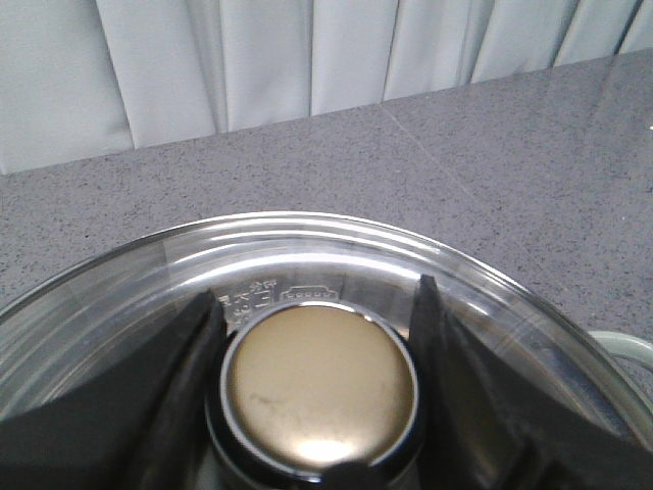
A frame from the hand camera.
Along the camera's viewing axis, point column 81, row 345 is 0.164m out.
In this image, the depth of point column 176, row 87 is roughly 0.475m.
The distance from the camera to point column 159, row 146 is 0.510m.
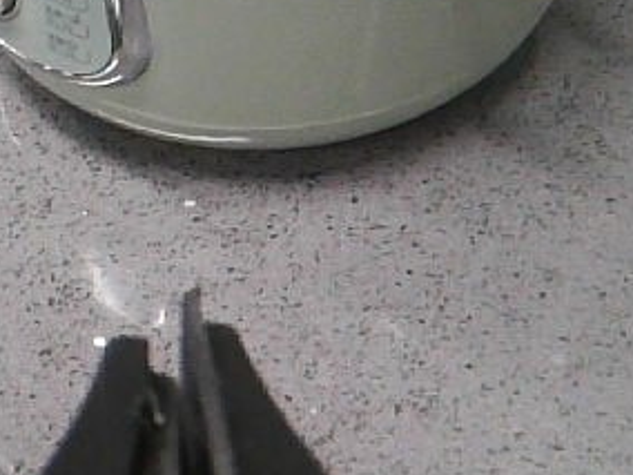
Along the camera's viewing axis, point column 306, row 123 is 0.375m out.
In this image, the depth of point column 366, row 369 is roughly 0.368m.
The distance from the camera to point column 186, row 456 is 0.099m.
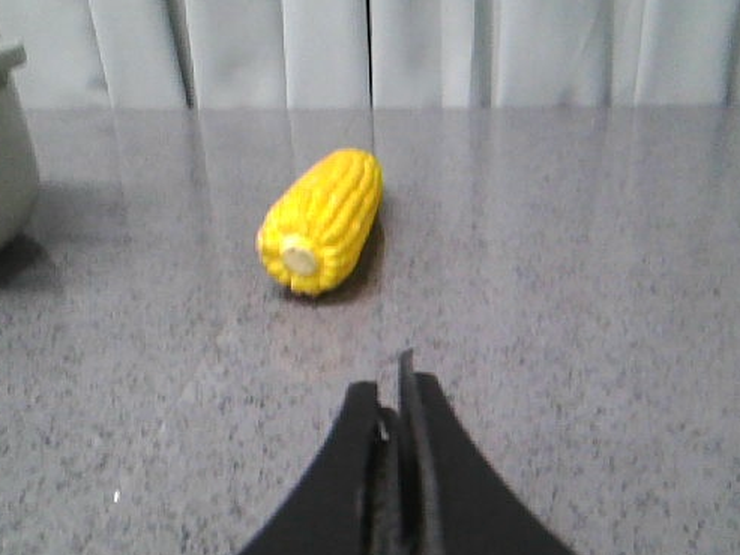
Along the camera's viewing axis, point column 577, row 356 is 0.321m out.
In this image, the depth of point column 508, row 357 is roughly 0.322m.
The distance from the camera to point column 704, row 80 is 0.721m.
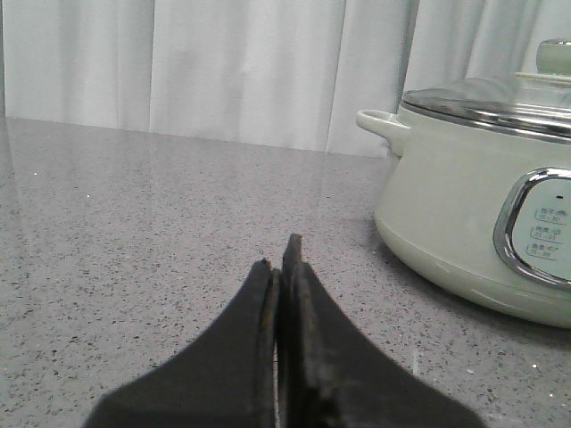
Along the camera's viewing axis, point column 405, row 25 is 0.725m out.
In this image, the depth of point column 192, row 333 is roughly 0.263m.
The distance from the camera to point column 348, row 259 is 0.378m.
